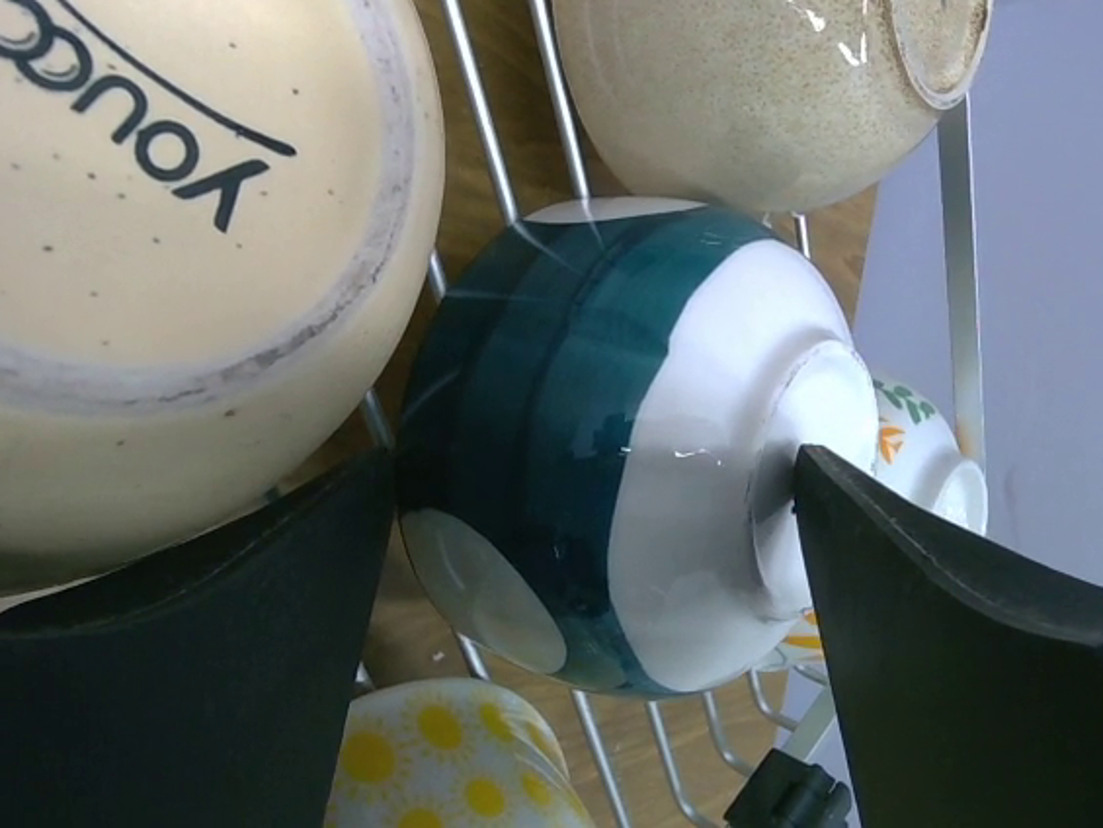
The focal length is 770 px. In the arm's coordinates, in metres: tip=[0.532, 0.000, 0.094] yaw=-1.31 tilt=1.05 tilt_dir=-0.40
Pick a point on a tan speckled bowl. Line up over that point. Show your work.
Tan speckled bowl: at (766, 45)
Spot straight below the gripper: (590, 464)
Error right in the picture ≈ 0.031 m
Error up in the picture ≈ 0.082 m
Picture right, in the arm's axes = (cos(yaw), sin(yaw)) = (cos(-1.31), sin(-1.31)) = (0.258, -0.966)
Picture up, in the arm's axes = (-sin(yaw), cos(yaw)) = (0.966, 0.258)
Move = error right × picture right + error up × picture up = 0.031 × (0.258, -0.966) + 0.082 × (0.966, 0.258) = (0.087, -0.009) m
Target = tip + move = (0.532, 0.000) + (0.087, -0.009) = (0.619, -0.009) m
Distance to move = √(0.087² + (-0.009)²) = 0.087 m
Lined up before moving (within 0.02 m)? 0.087 ≥ 0.02, so no
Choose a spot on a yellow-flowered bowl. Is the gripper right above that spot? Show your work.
Yellow-flowered bowl: at (442, 750)
Spot straight below the gripper: (590, 464)
Error right in the picture ≈ -0.026 m
Error up in the picture ≈ -0.054 m
Picture right, in the arm's axes = (cos(yaw), sin(yaw)) = (cos(-1.31), sin(-1.31)) = (0.258, -0.966)
Picture up, in the arm's axes = (-sin(yaw), cos(yaw)) = (0.966, 0.258)
Move = error right × picture right + error up × picture up = -0.026 × (0.258, -0.966) + (-0.054) × (0.966, 0.258) = (-0.059, 0.011) m
Target = tip + move = (0.532, 0.000) + (-0.059, 0.011) = (0.473, 0.011) m
Distance to move = √((-0.059)² + 0.011²) = 0.060 m
Lined up (within 0.02 m)? 0.060 ≥ 0.02, so no
